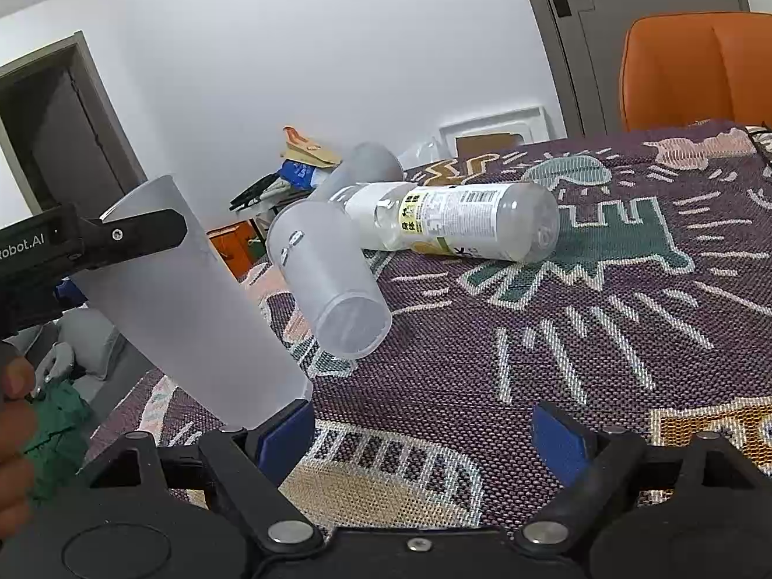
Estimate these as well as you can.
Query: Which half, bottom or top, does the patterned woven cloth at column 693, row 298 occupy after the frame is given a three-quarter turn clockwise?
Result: Top
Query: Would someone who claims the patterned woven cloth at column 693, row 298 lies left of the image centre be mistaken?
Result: Yes
